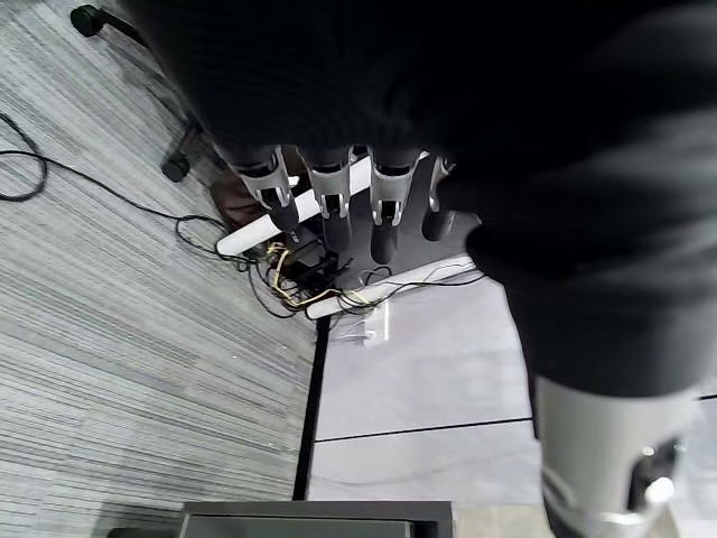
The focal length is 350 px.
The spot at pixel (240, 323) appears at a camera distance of ninety-one centimetres.
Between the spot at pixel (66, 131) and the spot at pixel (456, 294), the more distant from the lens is the spot at pixel (456, 294).
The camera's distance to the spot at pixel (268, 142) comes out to eight centimetres.
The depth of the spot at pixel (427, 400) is eighty-three centimetres.
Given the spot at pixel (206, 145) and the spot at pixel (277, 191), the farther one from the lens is the spot at pixel (206, 145).
